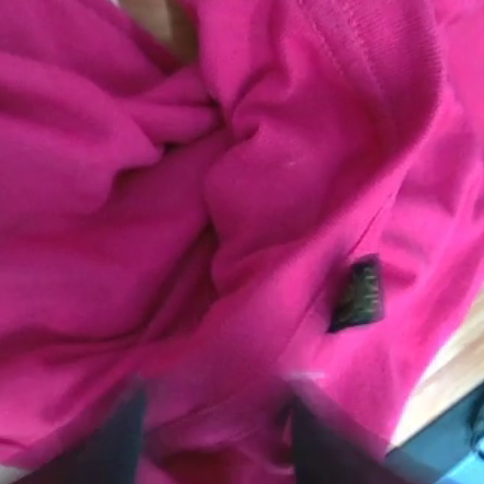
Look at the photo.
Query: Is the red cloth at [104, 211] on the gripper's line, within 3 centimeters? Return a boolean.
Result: False
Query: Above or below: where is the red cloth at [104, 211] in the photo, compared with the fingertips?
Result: In the photo, the red cloth at [104, 211] is above the fingertips.
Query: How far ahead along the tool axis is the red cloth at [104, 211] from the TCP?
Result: Ignoring sideways offset, the red cloth at [104, 211] is ahead of the fingertips along the approach axis by 3.3 centimeters.
